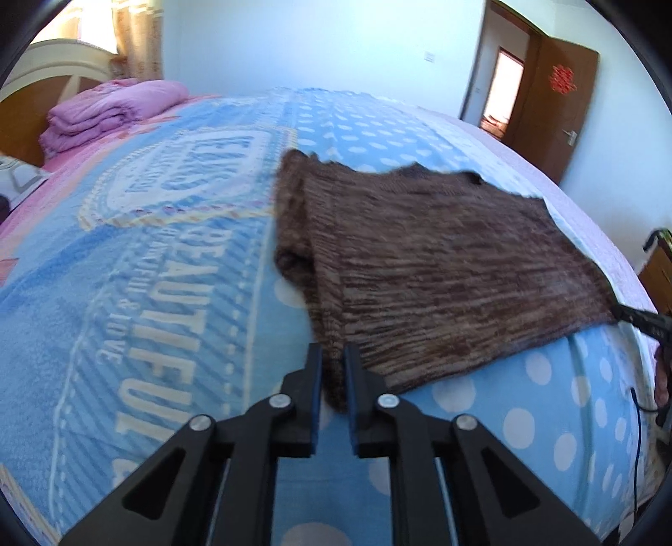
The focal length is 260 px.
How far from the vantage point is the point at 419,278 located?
6.73 inches

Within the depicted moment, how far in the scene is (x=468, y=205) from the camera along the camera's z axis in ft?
0.830

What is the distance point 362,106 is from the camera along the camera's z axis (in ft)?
2.239

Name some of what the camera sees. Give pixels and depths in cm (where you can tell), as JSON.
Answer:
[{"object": "brown striped knit garment", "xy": [441, 261], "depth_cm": 18.6}, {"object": "brown door", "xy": [559, 101]}, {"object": "folded pink quilt", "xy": [114, 109]}]

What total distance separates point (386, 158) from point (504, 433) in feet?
1.248

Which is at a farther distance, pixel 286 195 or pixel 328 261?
pixel 286 195

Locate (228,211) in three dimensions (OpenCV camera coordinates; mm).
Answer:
(-89, -67, 209)

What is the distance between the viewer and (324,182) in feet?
0.745

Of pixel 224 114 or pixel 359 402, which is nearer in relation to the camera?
pixel 359 402

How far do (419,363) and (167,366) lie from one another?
5.44 inches

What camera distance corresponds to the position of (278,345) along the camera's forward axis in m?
0.133

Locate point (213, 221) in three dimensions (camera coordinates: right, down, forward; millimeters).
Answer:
(-97, -54, 197)

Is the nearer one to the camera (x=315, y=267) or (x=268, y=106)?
(x=315, y=267)

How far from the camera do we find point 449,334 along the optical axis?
14.7 centimetres

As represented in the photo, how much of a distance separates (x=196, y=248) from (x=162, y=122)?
59.9cm

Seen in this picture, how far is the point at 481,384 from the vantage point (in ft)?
0.424

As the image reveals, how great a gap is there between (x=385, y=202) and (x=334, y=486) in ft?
0.752

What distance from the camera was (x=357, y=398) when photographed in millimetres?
78
